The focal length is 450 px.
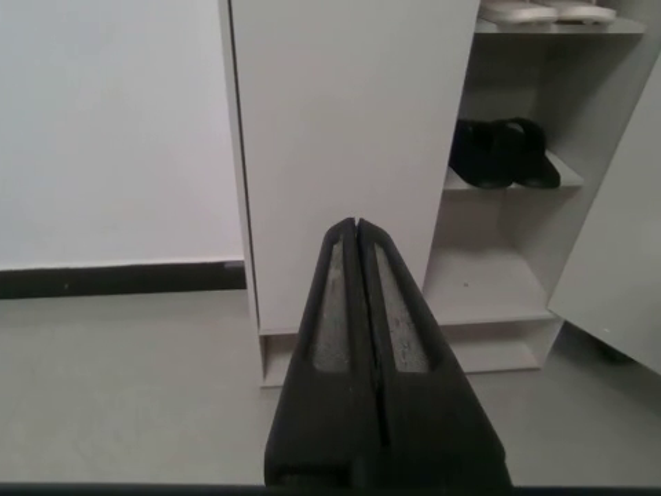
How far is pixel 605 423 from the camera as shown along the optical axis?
67.9cm

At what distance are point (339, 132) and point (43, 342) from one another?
0.631 m

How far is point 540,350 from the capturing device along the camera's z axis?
28.65 inches

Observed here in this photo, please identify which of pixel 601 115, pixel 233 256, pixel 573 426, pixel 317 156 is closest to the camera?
pixel 317 156

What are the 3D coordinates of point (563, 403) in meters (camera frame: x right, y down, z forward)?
(0.360, 0.239, 0.704)

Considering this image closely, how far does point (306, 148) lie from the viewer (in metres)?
0.450

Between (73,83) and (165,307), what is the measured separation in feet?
1.262

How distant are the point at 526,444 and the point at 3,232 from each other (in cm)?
87.9

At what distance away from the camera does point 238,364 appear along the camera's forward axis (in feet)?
2.365

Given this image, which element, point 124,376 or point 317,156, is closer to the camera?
point 317,156

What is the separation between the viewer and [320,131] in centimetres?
44.2

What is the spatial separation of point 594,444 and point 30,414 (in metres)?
0.822

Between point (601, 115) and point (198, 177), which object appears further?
point (198, 177)

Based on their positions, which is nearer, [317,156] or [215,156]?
[317,156]

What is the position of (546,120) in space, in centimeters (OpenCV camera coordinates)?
(31.4, -18.7, 67.2)

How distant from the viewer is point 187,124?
66.7 centimetres

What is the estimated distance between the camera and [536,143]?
63.2cm

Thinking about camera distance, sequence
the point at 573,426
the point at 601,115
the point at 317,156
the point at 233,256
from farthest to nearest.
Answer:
the point at 233,256
the point at 573,426
the point at 601,115
the point at 317,156

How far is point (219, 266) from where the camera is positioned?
81.1 centimetres

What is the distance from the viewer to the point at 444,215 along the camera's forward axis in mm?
814

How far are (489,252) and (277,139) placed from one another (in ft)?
1.549

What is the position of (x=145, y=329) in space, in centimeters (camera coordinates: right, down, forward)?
(-31.7, 13.9, 76.3)

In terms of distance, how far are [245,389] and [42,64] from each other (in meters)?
0.537
